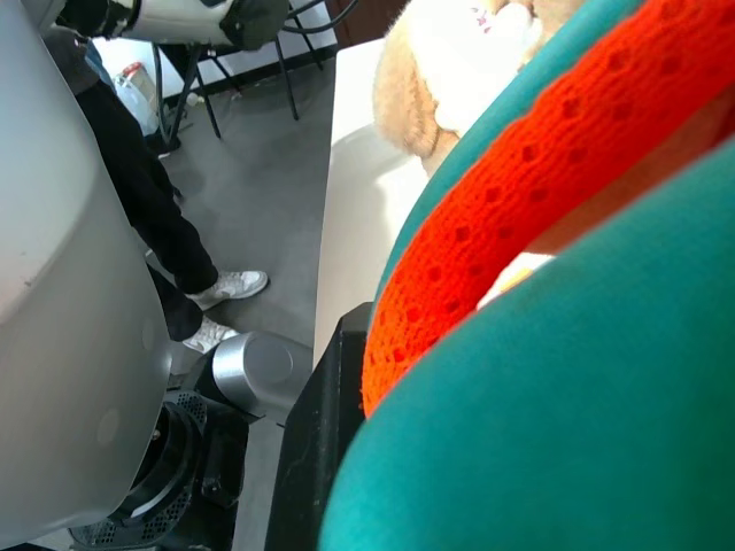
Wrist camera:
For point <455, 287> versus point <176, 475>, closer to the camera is point <455, 287>.
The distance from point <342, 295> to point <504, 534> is 0.292 metres.
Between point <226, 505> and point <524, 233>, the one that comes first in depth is point <524, 233>.
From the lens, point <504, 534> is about 0.051 metres away.
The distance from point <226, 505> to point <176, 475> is 0.053 metres.
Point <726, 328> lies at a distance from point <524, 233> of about 0.025 metres.
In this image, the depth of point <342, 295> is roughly 0.341 metres.
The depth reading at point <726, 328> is 0.050 metres.
